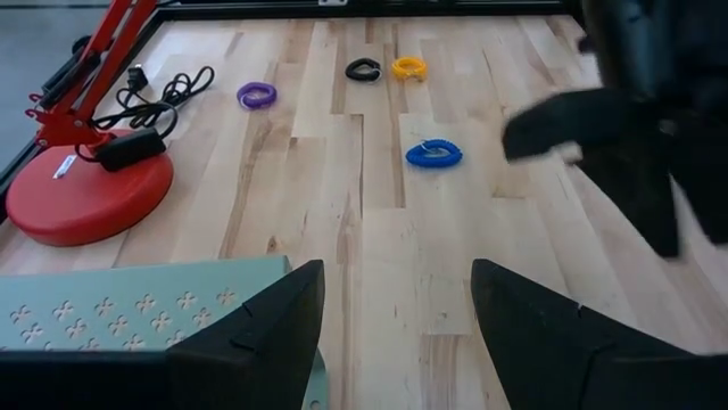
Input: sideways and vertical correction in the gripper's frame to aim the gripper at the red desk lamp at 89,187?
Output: Go 285 mm left and 48 mm down.
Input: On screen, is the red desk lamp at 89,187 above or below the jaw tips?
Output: In the picture, the red desk lamp at 89,187 is above the jaw tips.
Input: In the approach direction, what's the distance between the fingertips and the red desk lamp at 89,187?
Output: Around 248 mm forward.
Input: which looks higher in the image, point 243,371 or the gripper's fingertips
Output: In the image, the gripper's fingertips appear higher than point 243,371.
